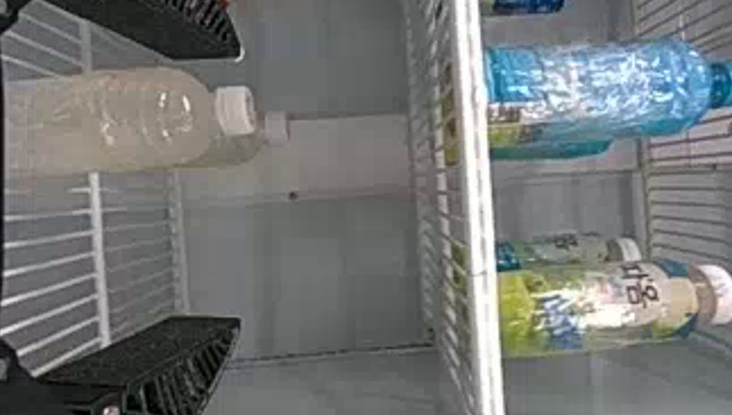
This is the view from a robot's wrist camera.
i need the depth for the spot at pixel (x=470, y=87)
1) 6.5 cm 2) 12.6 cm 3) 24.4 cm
3
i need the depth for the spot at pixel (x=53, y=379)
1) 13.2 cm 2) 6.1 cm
1
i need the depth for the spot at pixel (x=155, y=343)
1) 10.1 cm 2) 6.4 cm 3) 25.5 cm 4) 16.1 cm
4
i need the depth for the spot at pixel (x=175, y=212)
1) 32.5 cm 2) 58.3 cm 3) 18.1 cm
2
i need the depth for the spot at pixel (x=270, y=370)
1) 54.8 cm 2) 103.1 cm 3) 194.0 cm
1
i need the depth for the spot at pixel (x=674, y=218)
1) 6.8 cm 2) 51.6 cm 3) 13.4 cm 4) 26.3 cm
2
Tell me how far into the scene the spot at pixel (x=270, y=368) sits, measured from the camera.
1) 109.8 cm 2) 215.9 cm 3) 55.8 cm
3
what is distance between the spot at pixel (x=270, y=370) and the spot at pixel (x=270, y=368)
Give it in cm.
1.0 cm
